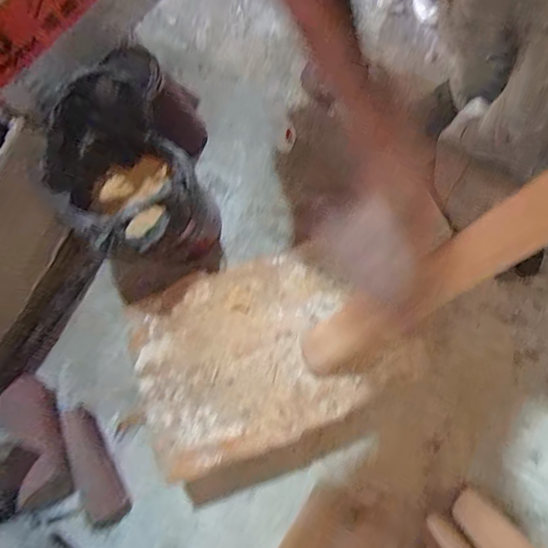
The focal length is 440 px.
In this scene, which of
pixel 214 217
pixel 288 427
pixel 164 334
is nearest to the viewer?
pixel 288 427

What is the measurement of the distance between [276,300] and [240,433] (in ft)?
0.42

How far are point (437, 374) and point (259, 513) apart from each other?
24.8 centimetres

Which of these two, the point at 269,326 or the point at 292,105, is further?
the point at 292,105

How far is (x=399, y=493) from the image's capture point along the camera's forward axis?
0.46 metres

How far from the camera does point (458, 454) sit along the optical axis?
45.1 centimetres

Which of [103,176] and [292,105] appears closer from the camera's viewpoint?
[103,176]

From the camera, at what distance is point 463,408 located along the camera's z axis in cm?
45.9

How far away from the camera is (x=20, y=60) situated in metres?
0.43

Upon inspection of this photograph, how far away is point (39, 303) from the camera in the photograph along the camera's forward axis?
587 mm

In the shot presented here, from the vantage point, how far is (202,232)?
0.57 meters

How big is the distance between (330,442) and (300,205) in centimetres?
28.6

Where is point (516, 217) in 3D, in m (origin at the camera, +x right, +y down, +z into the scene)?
(0.159, -0.037, 0.258)

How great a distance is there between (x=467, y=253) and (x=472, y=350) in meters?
0.23

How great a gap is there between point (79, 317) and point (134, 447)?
0.17m

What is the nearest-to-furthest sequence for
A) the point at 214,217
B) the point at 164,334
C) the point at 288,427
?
the point at 288,427 < the point at 164,334 < the point at 214,217

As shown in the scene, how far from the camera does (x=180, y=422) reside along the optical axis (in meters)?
0.44

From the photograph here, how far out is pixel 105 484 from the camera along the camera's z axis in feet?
1.72

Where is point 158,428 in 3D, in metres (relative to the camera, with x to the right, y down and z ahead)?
(-0.101, 0.146, 0.447)

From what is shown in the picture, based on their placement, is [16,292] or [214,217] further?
[214,217]

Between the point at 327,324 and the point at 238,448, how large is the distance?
0.15 metres

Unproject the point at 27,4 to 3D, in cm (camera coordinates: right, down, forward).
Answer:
(-19.4, -22.1, 40.7)

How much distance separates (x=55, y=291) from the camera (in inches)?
23.28
